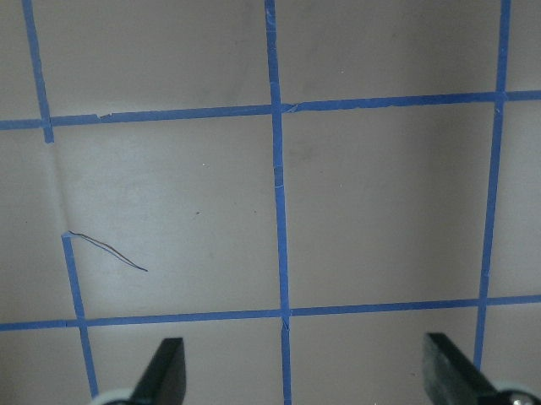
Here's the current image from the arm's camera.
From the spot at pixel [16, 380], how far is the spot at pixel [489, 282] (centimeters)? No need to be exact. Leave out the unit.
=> 60
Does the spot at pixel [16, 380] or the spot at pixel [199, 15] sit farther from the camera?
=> spot at pixel [16, 380]
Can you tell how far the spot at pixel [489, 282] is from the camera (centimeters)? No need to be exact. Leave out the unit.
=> 47
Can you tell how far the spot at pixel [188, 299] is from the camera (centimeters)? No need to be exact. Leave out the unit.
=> 47
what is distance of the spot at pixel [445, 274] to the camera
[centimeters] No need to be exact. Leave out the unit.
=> 46
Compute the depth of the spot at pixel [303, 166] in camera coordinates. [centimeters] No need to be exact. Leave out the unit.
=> 43
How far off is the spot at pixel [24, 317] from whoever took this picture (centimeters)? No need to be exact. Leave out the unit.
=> 47
